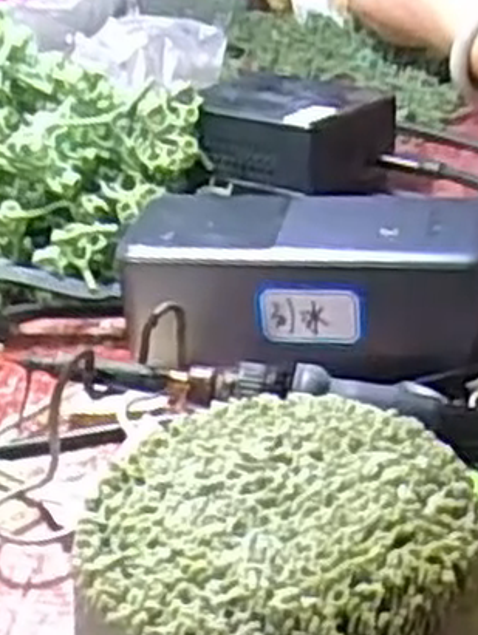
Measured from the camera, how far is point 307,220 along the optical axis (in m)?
0.41

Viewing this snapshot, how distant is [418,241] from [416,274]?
1.7 cm

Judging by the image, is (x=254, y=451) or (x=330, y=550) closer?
(x=330, y=550)

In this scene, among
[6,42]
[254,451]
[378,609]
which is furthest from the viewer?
[6,42]

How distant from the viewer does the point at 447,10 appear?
608mm

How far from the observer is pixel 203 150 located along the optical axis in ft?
1.63

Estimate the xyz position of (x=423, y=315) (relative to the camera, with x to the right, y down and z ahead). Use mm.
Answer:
(62, 0, 389)

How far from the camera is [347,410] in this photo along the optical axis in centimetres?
31.9

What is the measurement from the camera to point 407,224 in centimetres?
40.2

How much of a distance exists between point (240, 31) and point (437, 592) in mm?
529

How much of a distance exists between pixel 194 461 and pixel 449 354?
0.13m

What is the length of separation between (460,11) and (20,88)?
246 mm

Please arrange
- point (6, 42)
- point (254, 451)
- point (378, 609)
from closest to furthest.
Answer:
point (378, 609), point (254, 451), point (6, 42)

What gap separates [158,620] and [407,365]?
170 millimetres

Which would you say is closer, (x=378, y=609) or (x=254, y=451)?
(x=378, y=609)

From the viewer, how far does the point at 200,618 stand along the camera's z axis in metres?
0.25

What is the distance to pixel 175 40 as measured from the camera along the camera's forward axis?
59.1cm

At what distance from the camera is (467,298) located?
383mm

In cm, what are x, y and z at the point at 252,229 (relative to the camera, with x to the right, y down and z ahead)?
(0.5, -3.0, 40.5)

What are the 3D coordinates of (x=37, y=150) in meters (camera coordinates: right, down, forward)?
(-0.079, -0.065, 0.455)

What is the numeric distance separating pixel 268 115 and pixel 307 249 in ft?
0.39

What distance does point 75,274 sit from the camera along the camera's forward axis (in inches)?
17.68
